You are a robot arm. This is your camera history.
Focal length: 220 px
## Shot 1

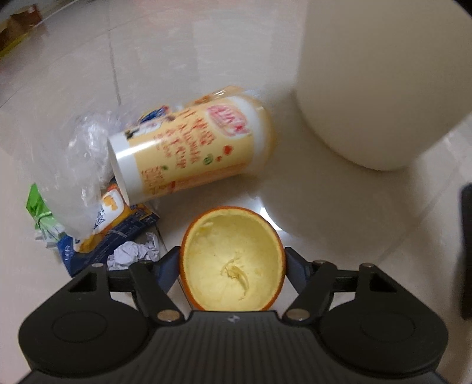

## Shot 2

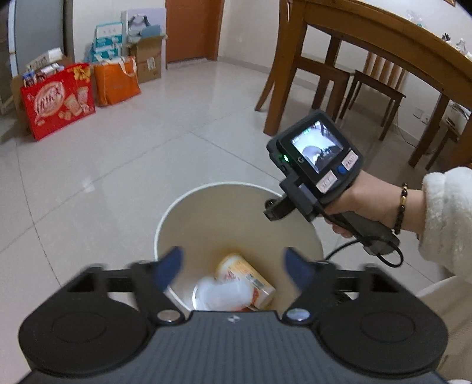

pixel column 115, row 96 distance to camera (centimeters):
106.6
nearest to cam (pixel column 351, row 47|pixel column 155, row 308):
pixel column 155, row 308
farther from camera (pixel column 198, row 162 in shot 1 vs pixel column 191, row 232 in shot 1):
pixel column 198, row 162 in shot 1
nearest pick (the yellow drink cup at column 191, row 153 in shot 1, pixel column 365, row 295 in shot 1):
pixel column 365, row 295 in shot 1
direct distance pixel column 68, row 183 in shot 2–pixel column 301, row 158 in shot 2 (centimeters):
79.6
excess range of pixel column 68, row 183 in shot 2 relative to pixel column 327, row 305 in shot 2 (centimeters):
55.9
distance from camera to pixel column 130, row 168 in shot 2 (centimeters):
70.7
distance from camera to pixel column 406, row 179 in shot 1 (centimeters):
20.9
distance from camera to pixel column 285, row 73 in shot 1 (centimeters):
26.6
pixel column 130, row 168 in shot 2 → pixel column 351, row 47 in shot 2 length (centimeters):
178.2
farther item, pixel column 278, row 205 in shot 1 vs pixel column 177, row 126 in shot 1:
pixel column 278, row 205 in shot 1
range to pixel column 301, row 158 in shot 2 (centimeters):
20.1
